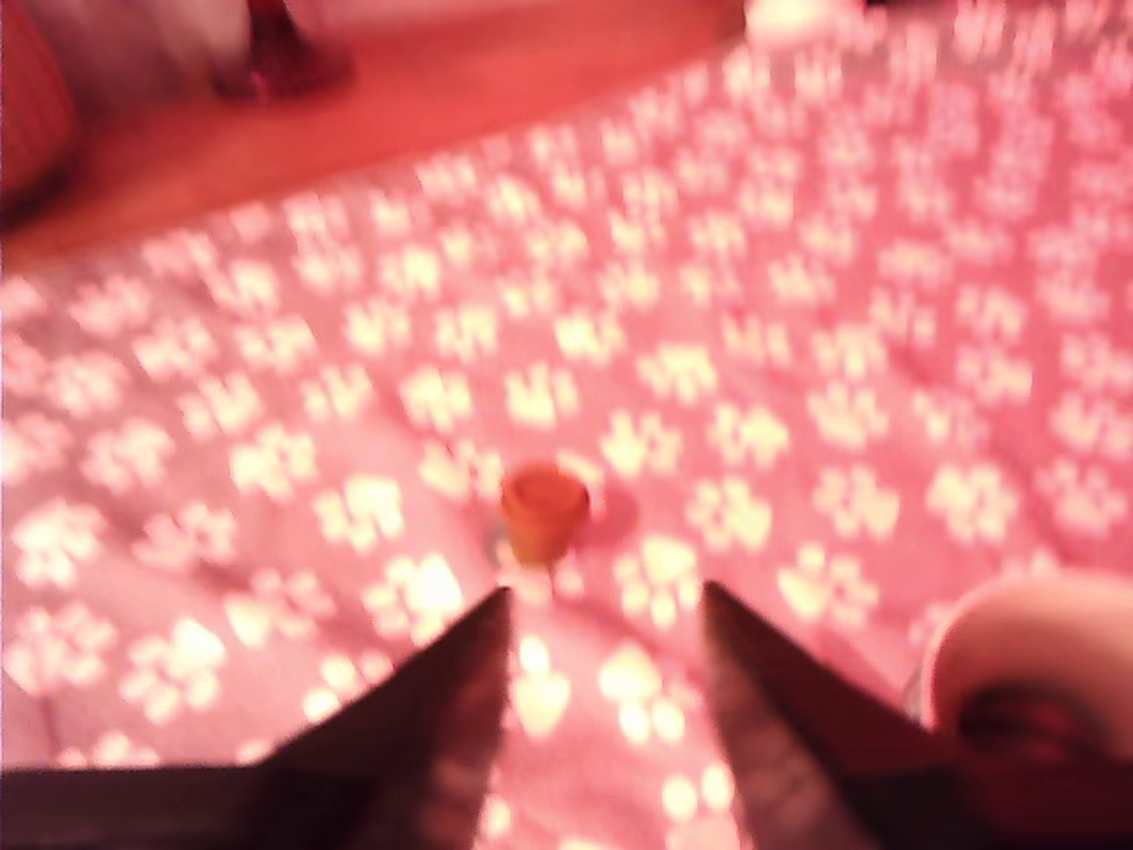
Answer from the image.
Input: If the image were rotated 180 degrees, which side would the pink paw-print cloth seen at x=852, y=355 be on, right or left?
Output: Left
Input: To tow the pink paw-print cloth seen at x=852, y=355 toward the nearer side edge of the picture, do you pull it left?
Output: No
